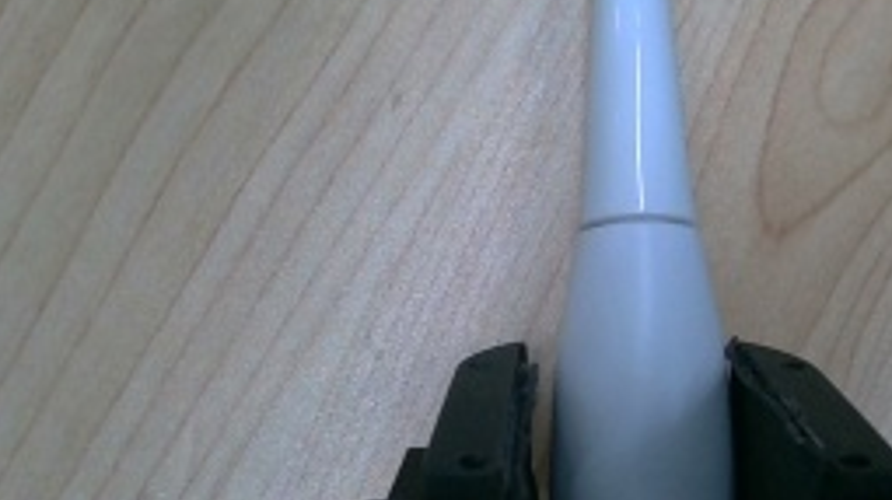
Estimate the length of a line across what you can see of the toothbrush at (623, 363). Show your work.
Physical span ~ 2.0 cm
Edge pixels: (557, 363), (725, 363)
Span in pixels = 725 - 557 = 168 px
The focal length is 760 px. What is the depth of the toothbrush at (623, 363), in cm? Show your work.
Depth = focal length * physical span / span in pixels = 760 * 2.0 / 168 = 9.0 cm
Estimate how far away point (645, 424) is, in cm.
8.4
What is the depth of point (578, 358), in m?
0.087
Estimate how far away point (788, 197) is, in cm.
11.4
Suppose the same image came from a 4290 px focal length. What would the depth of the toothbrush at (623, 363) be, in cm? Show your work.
Depth = focal length * physical span / span in pixels = 4290 * 2.0 / 168 = 51.1 cm
